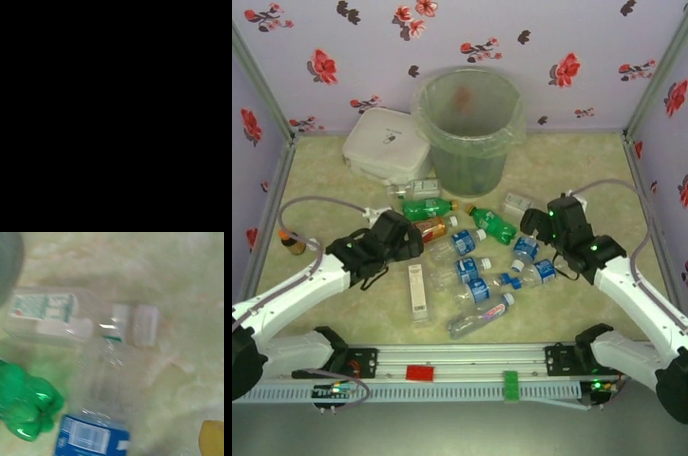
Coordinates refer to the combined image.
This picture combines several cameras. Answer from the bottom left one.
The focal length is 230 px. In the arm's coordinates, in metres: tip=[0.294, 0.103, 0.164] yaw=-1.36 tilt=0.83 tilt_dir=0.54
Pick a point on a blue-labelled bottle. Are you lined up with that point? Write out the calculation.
Blue-labelled bottle: at (91, 440)
Going straight down, the gripper lands at: (131, 429)
Error right in the picture: about -0.027 m
Error up in the picture: about -0.007 m
Picture right, in the arm's axes = (cos(yaw), sin(yaw)) = (cos(-1.36), sin(-1.36)) = (0.209, -0.978)
Picture up, in the arm's axes = (-sin(yaw), cos(yaw)) = (0.978, 0.209)
Move = error right * picture right + error up * picture up = -0.027 * (0.209, -0.978) + (-0.007) * (0.978, 0.209) = (-0.012, 0.025) m
Goal = tip + move = (0.294, 0.103) + (-0.012, 0.025) = (0.282, 0.128) m
Distance to move = sqrt((-0.012)^2 + 0.025^2) = 0.028 m
Lined up (within 0.02 m)? 0.028 >= 0.02, so no
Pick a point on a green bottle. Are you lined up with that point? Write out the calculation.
Green bottle: at (7, 392)
Going straight down, the gripper lands at: (131, 429)
Error right in the picture: about -0.111 m
Error up in the picture: about 0.036 m
Picture right, in the arm's axes = (cos(yaw), sin(yaw)) = (cos(-1.36), sin(-1.36)) = (0.209, -0.978)
Picture up, in the arm's axes = (-sin(yaw), cos(yaw)) = (0.978, 0.209)
Move = error right * picture right + error up * picture up = -0.111 * (0.209, -0.978) + 0.036 * (0.978, 0.209) = (0.012, 0.116) m
Goal = tip + move = (0.294, 0.103) + (0.012, 0.116) = (0.306, 0.219) m
Distance to move = sqrt(0.012^2 + 0.116^2) = 0.117 m
Lined up (within 0.02 m)? 0.117 >= 0.02, so no
